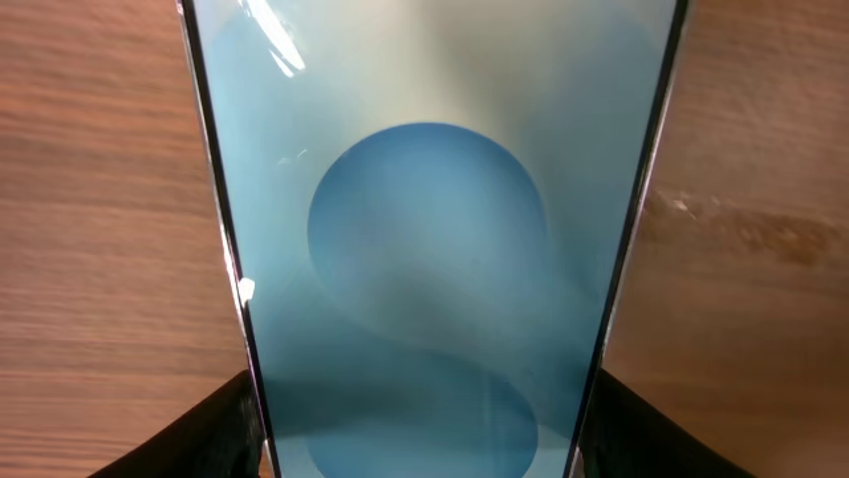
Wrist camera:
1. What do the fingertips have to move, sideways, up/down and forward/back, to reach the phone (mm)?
right: 2 millimetres / up: 57 millimetres / forward: 4 millimetres
